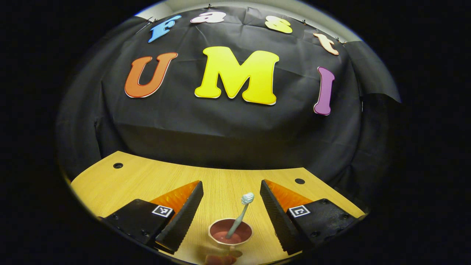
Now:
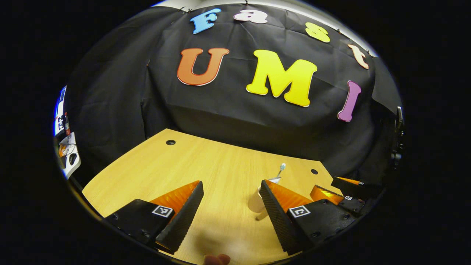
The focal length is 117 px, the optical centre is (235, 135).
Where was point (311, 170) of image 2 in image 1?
[295, 180]
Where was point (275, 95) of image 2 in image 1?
[230, 95]
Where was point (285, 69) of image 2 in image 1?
[240, 63]
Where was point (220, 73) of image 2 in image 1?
[167, 79]
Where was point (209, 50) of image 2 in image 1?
[158, 57]
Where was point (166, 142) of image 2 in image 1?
[113, 165]
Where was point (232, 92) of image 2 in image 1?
[180, 100]
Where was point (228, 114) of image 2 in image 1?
[176, 127]
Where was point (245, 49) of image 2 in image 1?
[195, 50]
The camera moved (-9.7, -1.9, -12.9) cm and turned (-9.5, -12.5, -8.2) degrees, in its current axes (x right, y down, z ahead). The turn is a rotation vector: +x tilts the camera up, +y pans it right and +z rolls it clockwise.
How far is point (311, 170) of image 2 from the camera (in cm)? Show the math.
In image 1: (295, 180)
Lens distortion: too large to triangulate
Estimated depth: about 57.6 cm
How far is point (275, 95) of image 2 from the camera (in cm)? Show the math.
In image 1: (230, 95)
Lens distortion: too large to triangulate
Estimated depth: about 54.2 cm
